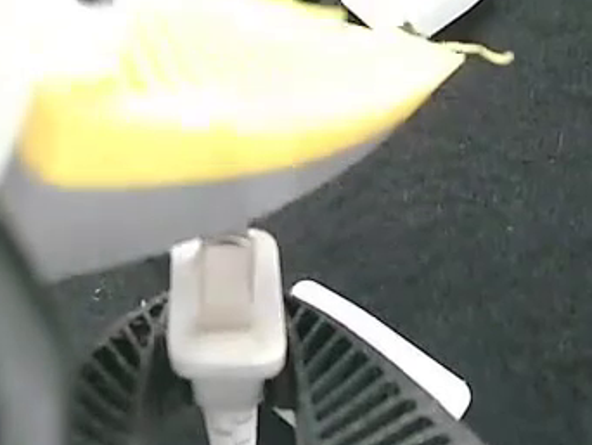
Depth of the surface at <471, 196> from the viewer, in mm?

roughly 219 mm

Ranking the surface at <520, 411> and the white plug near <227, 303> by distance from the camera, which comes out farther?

the surface at <520, 411>

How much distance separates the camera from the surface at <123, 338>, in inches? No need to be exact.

roughly 5 in

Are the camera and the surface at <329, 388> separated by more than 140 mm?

no

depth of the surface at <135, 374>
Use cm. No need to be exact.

roughly 11 cm

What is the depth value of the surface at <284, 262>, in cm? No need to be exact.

roughly 21 cm

